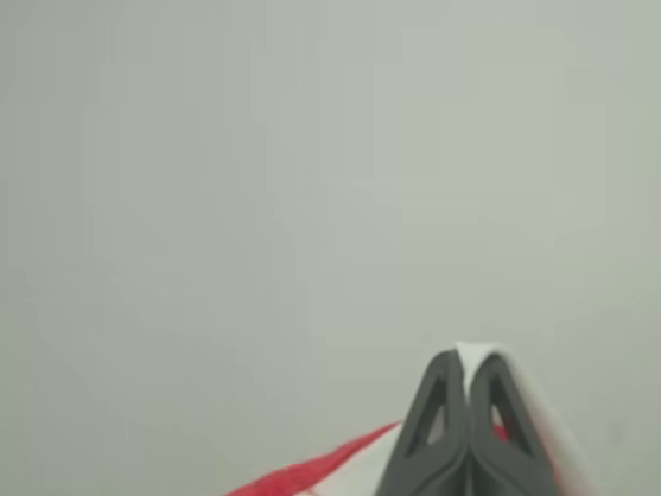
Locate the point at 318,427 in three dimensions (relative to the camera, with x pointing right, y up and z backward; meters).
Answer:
(-0.012, -0.187, -0.612)

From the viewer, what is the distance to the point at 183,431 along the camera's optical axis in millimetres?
614

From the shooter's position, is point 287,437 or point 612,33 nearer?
point 612,33

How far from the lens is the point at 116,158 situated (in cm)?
55.5

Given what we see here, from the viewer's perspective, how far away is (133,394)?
605 mm

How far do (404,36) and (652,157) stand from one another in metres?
0.269

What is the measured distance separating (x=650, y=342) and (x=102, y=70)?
0.588 meters

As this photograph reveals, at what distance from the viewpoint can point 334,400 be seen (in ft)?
1.985

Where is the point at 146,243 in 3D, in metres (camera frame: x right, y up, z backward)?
(-0.158, 0.002, -0.571)

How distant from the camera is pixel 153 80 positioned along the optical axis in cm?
53.8

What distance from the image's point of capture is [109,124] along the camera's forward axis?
548 millimetres

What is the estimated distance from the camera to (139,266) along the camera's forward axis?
576 mm

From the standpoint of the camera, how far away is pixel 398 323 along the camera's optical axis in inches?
22.98

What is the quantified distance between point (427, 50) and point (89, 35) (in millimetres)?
274

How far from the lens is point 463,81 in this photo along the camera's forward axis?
0.526 meters

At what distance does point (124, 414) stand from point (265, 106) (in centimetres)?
32.5

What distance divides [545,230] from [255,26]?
31.9 cm

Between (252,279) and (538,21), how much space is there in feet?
1.161

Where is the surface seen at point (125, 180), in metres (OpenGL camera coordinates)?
(-0.171, 0.056, -0.559)
